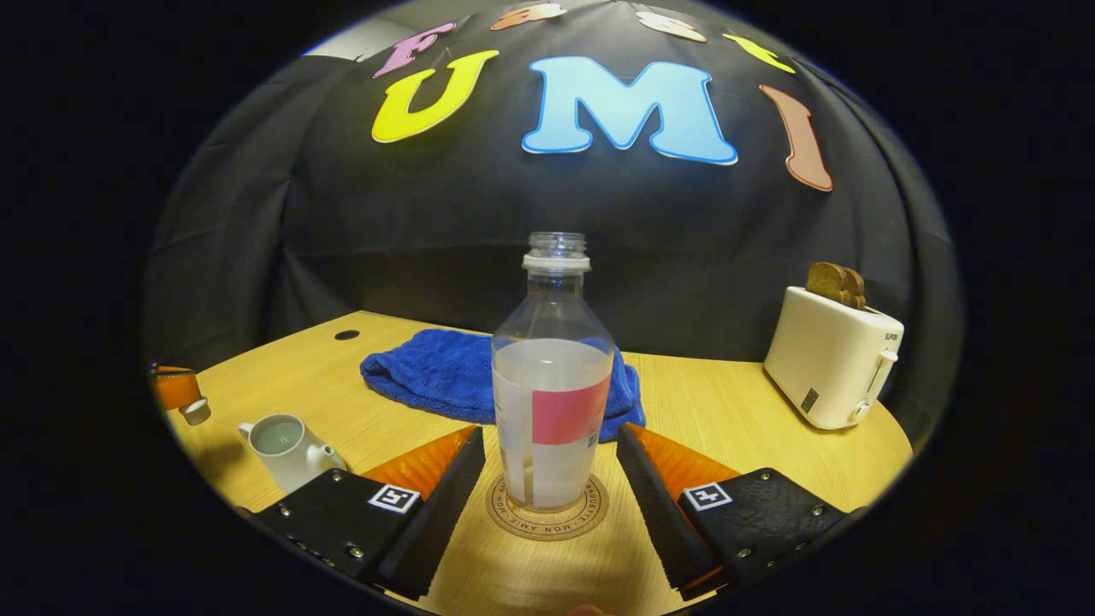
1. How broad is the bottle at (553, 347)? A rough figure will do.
~0.05 m
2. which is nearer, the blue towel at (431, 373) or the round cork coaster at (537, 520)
the round cork coaster
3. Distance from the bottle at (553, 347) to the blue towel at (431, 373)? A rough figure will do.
~0.23 m
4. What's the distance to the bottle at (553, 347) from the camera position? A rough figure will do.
~0.11 m
